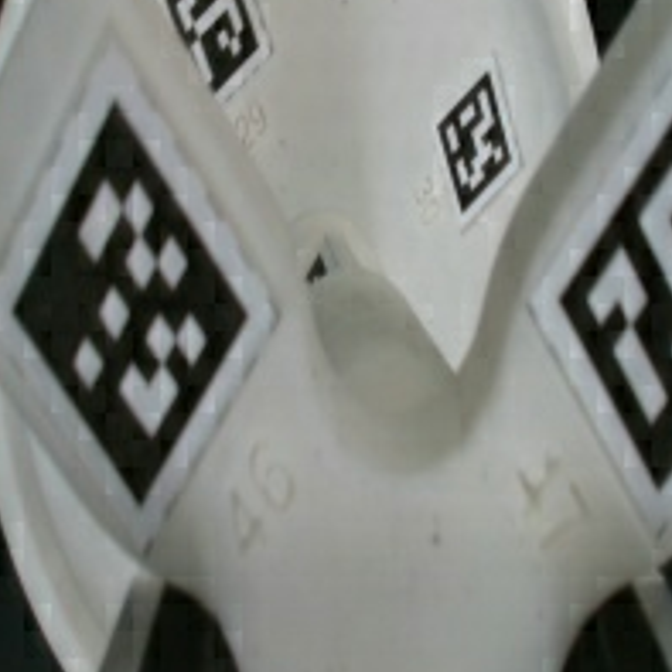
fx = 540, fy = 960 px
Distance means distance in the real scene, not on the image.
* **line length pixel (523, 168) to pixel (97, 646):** 173 mm.
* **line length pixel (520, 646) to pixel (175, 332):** 50 mm.
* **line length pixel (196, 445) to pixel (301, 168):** 115 mm.
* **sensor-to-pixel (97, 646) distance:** 186 mm.
